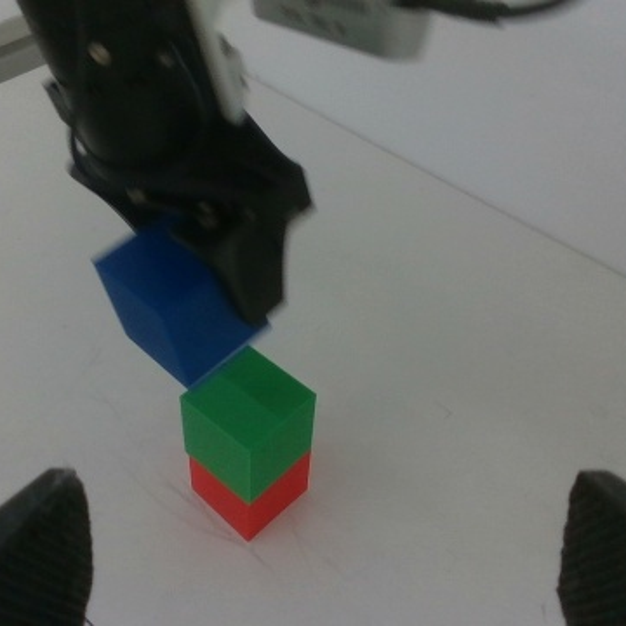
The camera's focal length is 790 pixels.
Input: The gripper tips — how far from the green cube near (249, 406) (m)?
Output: About 0.286 meters.
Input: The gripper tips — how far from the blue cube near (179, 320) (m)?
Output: About 0.217 meters.
